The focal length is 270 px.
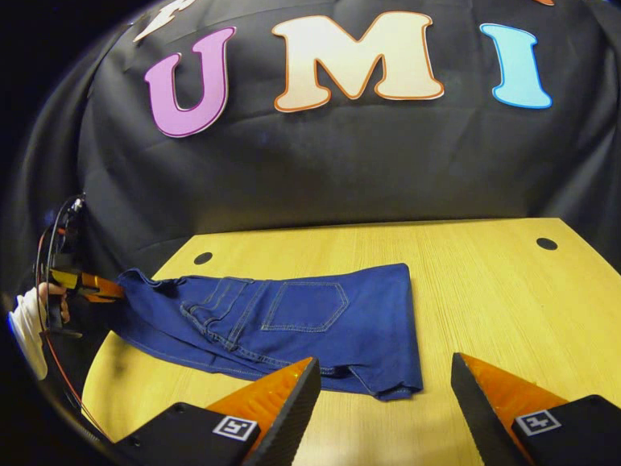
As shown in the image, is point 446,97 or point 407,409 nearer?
point 407,409

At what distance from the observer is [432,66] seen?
0.373 m

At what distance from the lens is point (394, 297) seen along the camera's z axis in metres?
0.342

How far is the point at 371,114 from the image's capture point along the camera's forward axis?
1.542ft

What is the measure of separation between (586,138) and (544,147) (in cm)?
14.7

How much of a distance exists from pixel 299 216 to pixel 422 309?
1.346 feet

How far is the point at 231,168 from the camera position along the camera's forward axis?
1.938 ft

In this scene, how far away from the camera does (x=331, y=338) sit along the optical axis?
307mm

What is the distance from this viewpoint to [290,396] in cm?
9.7

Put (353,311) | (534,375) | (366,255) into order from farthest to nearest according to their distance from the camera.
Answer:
(366,255)
(353,311)
(534,375)

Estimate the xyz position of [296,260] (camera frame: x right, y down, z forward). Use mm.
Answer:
(-30, 59, 505)

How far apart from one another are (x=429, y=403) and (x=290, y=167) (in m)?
0.556

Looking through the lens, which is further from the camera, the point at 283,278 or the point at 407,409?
the point at 283,278

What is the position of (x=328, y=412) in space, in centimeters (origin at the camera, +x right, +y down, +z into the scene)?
(0.2, 21.1, 21.1)

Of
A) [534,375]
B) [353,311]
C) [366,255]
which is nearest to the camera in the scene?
[534,375]

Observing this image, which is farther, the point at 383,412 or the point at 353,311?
the point at 353,311

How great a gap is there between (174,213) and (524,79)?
0.963m

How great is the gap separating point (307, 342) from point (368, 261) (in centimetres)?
20.7

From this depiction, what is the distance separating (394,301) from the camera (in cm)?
33.5

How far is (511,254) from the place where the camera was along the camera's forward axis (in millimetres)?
371

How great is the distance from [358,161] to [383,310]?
0.364 m

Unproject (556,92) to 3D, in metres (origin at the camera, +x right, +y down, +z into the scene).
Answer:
(0.493, -0.391, 0.285)

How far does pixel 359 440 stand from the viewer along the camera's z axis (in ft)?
0.548
